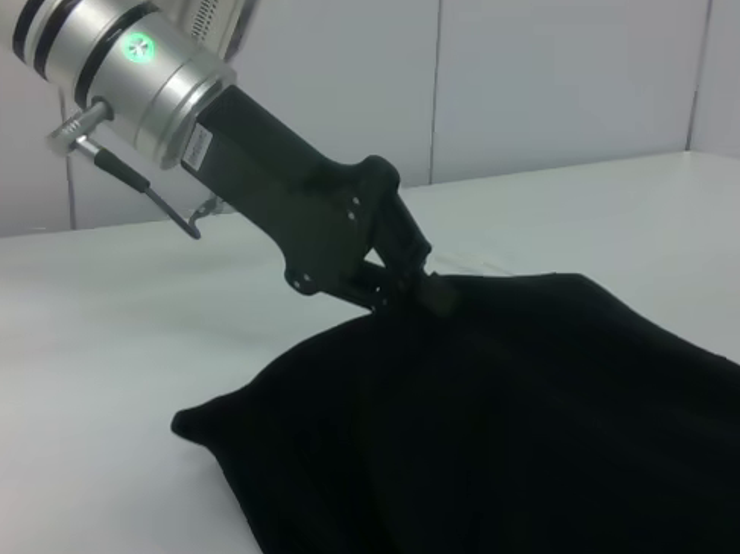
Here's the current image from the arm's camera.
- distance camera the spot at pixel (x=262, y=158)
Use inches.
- Maybe 17.3 inches.
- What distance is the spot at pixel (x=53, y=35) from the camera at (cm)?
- I'd say 42.7 centimeters.
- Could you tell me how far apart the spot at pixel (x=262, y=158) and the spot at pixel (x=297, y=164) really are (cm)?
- 1.7 centimeters or so.
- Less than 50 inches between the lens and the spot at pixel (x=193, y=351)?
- yes
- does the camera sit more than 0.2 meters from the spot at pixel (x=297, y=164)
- yes
